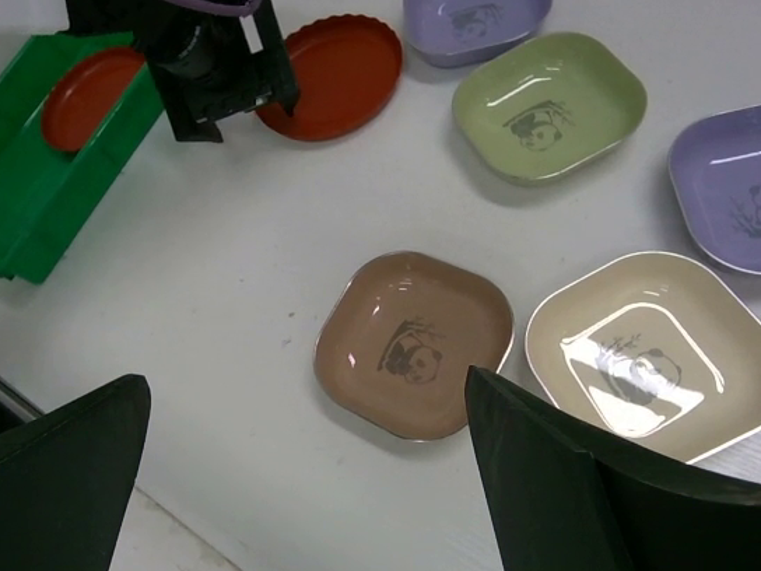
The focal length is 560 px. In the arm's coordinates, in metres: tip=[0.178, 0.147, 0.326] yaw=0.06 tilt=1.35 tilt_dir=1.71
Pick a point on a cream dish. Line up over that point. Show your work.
Cream dish: pixel (645, 357)
Going straight down, the gripper lands at: (447, 511)
Offset right in the image ~ 0.156 m
Offset up in the image ~ 0.100 m
Image right, in the arm's axes = (cos(yaw), sin(yaw)) = (cos(0.06), sin(0.06)) = (0.998, 0.060)
Image up, in the arm's axes = (-sin(yaw), cos(yaw)) = (-0.060, 0.998)
Move = offset right * image right + offset up * image up = 0.156 * (0.998, 0.060) + 0.100 * (-0.060, 0.998) = (0.150, 0.109) m
New position = tip + move = (0.178, 0.147) + (0.150, 0.109) = (0.328, 0.256) m
Distance to move = sqrt(0.150**2 + 0.109**2) = 0.185 m
Already lined up (within 0.02 m)? 0.185 >= 0.02, so no
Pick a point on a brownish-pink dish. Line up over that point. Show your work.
Brownish-pink dish: pixel (414, 343)
Going straight down, the gripper lands at: (447, 511)
Offset right in the image ~ -0.013 m
Offset up in the image ~ 0.133 m
Image right, in the arm's axes = (cos(yaw), sin(yaw)) = (cos(0.06), sin(0.06)) = (0.998, 0.060)
Image up, in the arm's axes = (-sin(yaw), cos(yaw)) = (-0.060, 0.998)
Move = offset right * image right + offset up * image up = -0.013 * (0.998, 0.060) + 0.133 * (-0.060, 0.998) = (-0.021, 0.132) m
New position = tip + move = (0.178, 0.147) + (-0.021, 0.132) = (0.157, 0.279) m
Distance to move = sqrt((-0.021)**2 + 0.132**2) = 0.134 m
Already lined up (within 0.02 m)? 0.134 >= 0.02, so no
